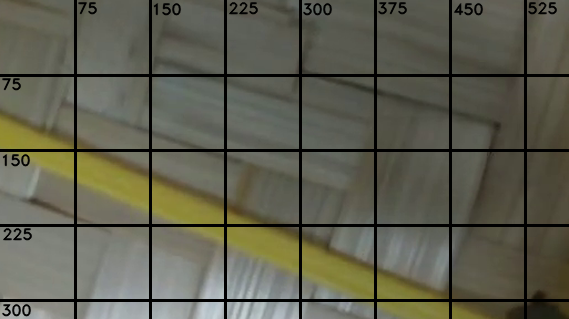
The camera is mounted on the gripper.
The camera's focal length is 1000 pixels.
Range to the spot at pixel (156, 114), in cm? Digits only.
14.4
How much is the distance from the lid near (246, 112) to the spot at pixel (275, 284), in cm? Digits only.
2.5
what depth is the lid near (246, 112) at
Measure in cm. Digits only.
14.2
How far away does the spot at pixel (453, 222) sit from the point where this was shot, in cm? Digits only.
14.1
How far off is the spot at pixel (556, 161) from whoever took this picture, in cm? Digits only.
13.9
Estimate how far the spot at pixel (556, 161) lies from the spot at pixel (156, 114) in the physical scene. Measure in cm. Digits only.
5.6
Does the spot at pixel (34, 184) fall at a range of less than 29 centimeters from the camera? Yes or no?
Yes
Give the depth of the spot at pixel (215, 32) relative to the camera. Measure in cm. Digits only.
14.1
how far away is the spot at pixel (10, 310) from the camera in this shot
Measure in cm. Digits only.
15.1
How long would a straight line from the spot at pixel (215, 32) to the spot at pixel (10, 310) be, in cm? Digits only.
5.3
